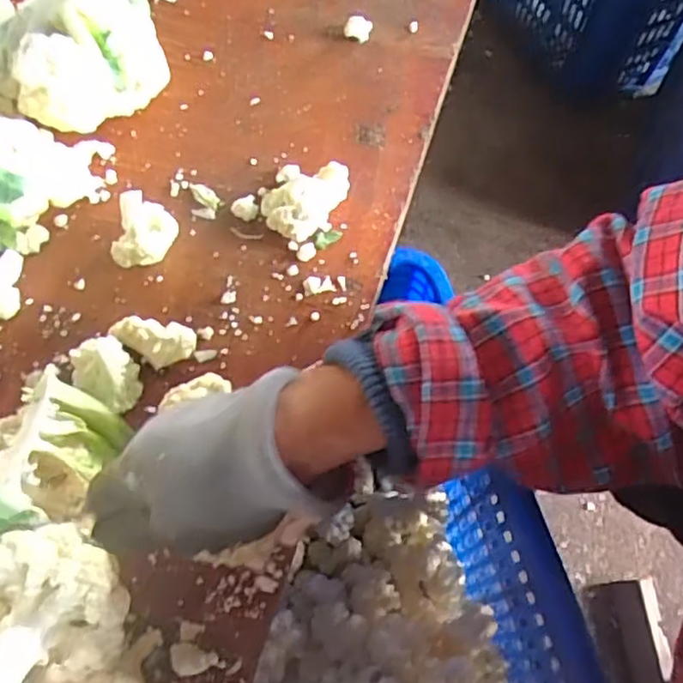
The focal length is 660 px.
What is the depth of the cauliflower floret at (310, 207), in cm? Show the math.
Endpoints: (261, 198), (346, 198)
Real span ≈ 6.3 cm
Apparent span = 346 - 261 = 85 px
Distance = focal length · real span / apparent span = 660 · 6.3 / 85 = 48.9 cm
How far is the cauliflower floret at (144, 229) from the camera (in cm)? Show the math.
Endpoints: (138, 190), (138, 266)
Real span ≈ 5.4 cm
Apparent span = 266 - 190 = 76 px
Distance = focal length · real span / apparent span = 660 · 5.4 / 76 = 46.9 cm
